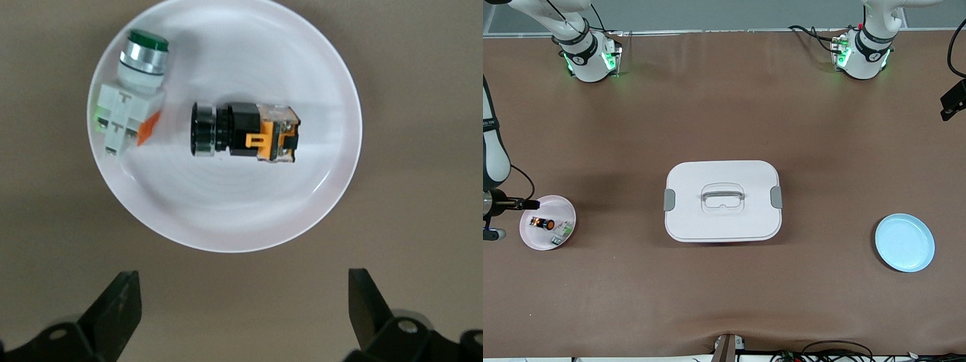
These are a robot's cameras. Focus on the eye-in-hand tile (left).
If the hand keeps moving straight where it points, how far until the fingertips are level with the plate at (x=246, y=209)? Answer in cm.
Still 11.5 centimeters.
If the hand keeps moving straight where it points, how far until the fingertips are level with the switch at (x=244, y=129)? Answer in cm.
Still 5.8 centimeters.
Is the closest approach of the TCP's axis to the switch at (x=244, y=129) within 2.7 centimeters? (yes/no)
No
